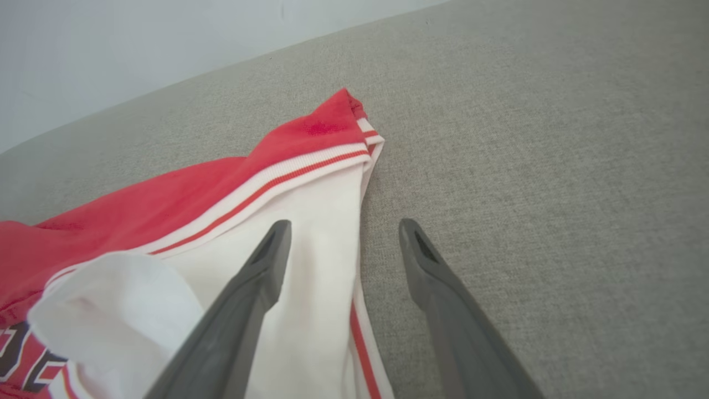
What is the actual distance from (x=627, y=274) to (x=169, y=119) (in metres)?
0.322

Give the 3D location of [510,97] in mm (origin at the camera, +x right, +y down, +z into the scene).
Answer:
(91, -57, 156)

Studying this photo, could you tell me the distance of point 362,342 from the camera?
0.101m

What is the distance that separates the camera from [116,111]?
303mm

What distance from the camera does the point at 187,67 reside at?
0.481m

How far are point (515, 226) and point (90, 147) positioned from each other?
1.179 ft

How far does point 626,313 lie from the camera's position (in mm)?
86

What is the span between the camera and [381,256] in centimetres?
11.9

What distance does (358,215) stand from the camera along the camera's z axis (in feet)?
0.396

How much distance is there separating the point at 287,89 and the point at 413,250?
0.186 metres

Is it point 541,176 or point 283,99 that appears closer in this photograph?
point 541,176

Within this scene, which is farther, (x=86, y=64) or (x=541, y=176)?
(x=86, y=64)

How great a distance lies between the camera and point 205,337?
0.060 m

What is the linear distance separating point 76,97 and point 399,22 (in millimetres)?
647

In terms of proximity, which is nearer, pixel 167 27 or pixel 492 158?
pixel 492 158

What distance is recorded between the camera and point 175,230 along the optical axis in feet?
0.463

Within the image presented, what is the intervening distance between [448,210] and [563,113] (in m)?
0.086

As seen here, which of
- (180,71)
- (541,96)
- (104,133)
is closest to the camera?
(541,96)

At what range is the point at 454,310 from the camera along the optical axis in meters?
0.068

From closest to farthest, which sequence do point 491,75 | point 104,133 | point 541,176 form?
point 541,176 → point 491,75 → point 104,133

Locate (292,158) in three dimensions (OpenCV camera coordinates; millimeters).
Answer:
(-28, -18, 126)

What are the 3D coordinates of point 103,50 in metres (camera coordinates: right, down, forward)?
(-0.434, -0.255, 0.451)

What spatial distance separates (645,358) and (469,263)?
0.059 meters
